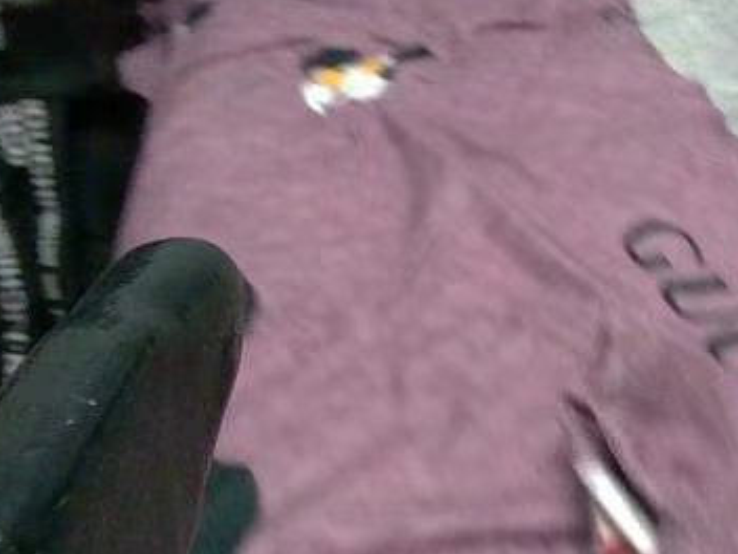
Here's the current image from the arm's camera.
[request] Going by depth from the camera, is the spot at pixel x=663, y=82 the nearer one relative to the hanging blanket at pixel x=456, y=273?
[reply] No
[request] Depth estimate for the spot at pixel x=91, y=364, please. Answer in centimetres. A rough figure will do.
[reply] Approximately 7 cm
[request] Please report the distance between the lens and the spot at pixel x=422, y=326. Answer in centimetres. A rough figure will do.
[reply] Approximately 45 cm
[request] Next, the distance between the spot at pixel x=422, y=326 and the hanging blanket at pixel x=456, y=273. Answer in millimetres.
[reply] Approximately 49 mm
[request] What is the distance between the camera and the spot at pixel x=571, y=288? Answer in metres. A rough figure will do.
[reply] Approximately 0.46 m
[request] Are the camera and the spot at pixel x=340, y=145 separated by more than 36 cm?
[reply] Yes
